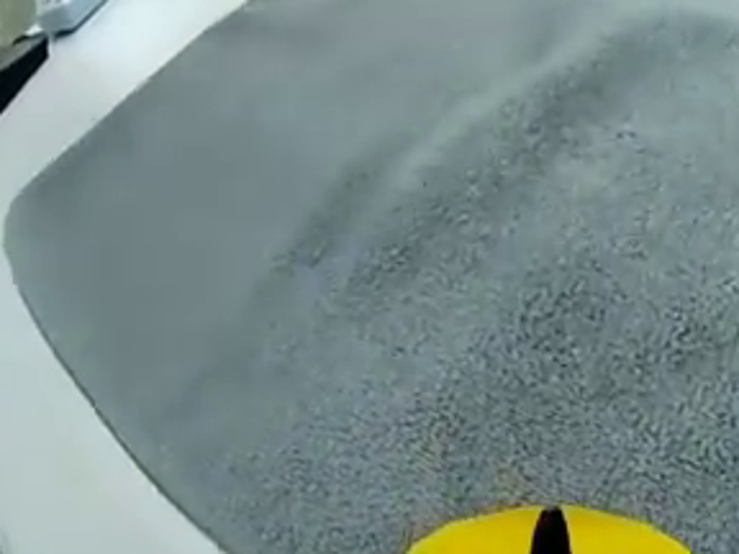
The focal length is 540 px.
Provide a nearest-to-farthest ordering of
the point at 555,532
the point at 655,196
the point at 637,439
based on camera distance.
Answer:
the point at 555,532
the point at 637,439
the point at 655,196

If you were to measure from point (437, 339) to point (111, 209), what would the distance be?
0.16 m

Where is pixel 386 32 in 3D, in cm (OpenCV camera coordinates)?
(0.2, -11.3, 23.5)

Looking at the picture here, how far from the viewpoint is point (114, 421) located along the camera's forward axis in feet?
0.55

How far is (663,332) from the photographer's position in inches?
5.11

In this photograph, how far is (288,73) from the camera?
0.24 m

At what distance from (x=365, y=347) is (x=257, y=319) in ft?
0.13

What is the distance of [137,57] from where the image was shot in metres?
0.30

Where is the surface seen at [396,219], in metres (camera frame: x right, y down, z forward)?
(0.009, -0.019, 0.175)

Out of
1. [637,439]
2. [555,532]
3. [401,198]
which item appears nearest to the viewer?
[555,532]

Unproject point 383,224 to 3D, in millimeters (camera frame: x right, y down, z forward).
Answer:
(4, -17, 175)

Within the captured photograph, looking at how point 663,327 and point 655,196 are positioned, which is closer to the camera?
point 663,327

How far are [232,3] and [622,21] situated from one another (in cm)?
23.3

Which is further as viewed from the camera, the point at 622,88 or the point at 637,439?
the point at 622,88

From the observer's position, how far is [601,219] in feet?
0.50

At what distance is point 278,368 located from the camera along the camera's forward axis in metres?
0.16

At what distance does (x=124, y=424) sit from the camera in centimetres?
16.7

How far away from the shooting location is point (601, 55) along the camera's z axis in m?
0.19

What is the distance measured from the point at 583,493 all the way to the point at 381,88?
16.8 cm

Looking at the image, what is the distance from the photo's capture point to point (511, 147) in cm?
17.8

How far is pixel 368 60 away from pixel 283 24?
7.2 centimetres

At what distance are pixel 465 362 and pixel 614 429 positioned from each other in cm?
4.3

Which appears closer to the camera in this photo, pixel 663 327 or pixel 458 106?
pixel 663 327
